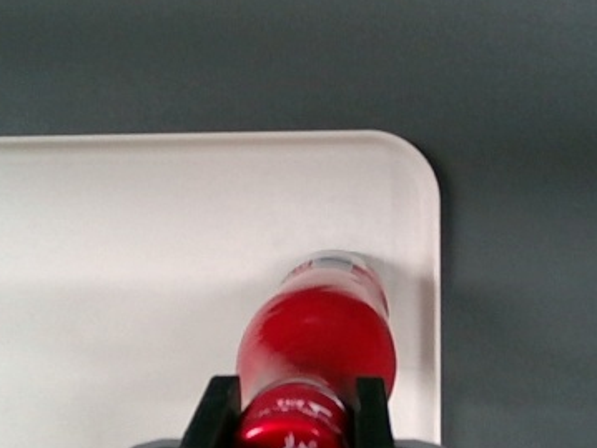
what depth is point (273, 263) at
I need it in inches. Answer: It's 13.0 inches away.
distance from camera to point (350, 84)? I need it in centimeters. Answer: I'd say 32.1 centimeters.
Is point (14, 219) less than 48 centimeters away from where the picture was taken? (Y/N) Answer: Y.
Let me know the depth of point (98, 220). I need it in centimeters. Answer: It's 34.3 centimeters away.
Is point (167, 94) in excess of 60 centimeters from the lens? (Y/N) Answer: N.
